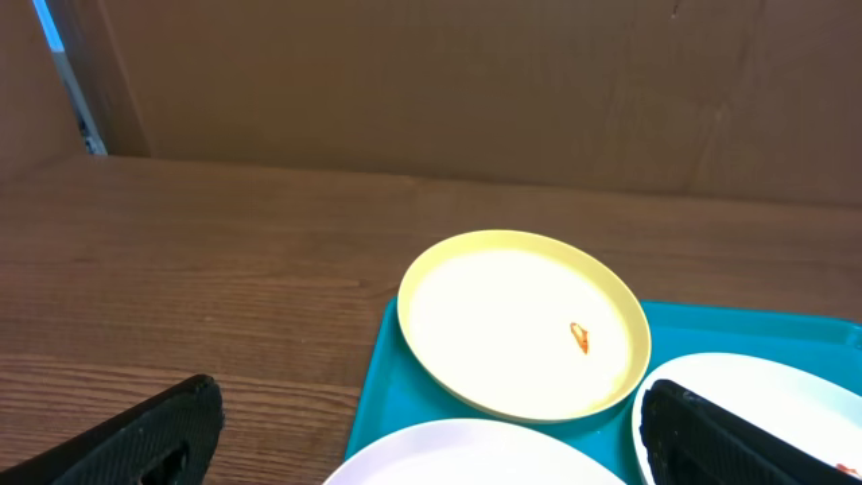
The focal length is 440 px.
range to the yellow-green plate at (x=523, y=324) (centimeters): 34.6
the yellow-green plate side relative to gripper (left/right): right
